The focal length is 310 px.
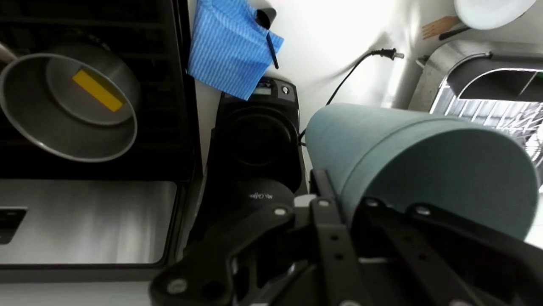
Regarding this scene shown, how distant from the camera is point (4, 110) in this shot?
0.46 m

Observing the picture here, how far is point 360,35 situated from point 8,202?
0.69m

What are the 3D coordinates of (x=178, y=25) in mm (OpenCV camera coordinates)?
(-160, -218, 523)

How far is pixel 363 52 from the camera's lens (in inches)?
22.66

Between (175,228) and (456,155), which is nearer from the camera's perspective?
(456,155)

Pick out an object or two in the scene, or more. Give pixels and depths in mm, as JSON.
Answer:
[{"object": "cup", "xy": [364, 136], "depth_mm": 147}, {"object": "black coffee maker", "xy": [256, 140], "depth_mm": 626}, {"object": "blue striped cloth", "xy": [233, 46], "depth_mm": 545}]

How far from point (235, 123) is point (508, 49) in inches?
18.26

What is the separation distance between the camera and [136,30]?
0.51 m

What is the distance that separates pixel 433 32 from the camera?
0.56 m

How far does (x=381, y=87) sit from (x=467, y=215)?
1.612 ft

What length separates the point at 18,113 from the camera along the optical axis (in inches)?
18.99

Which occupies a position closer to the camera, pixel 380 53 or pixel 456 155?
pixel 456 155

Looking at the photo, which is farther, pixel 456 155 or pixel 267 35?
pixel 267 35

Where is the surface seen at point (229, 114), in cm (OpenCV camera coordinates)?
(-8.5, -7.6, 58.8)

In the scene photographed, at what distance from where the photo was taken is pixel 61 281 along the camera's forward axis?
51.3 centimetres

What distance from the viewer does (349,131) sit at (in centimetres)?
16.2

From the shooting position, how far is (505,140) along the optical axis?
5.69 inches

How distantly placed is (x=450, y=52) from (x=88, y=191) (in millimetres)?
665
